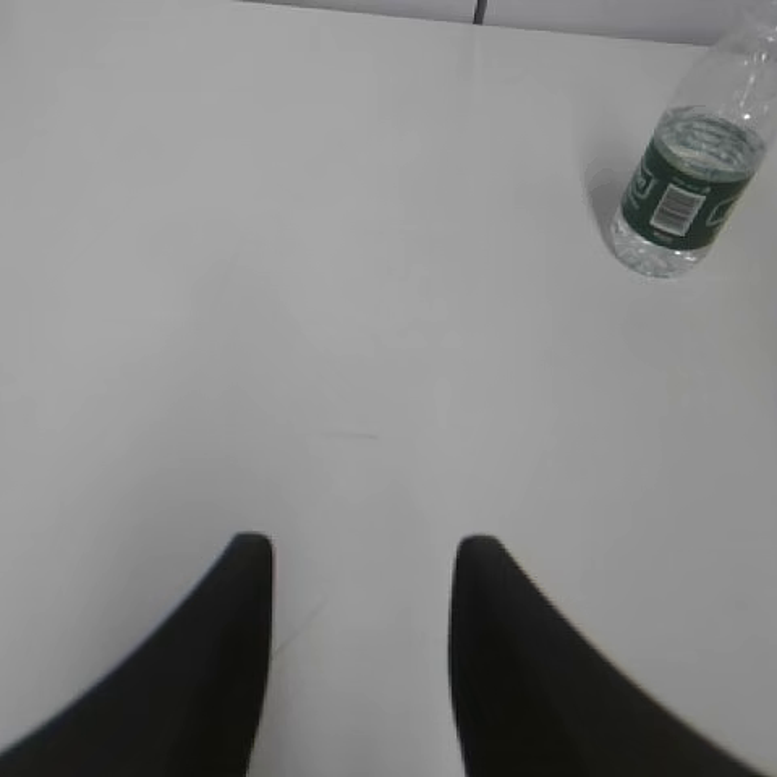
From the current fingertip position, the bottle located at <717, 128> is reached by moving 7.3 inches right, 1.4 inches up and 13.4 inches forward.
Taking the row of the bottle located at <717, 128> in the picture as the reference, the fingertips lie below it.
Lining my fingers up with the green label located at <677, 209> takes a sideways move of 6.9 inches right.
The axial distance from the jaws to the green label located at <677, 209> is 13.9 inches.
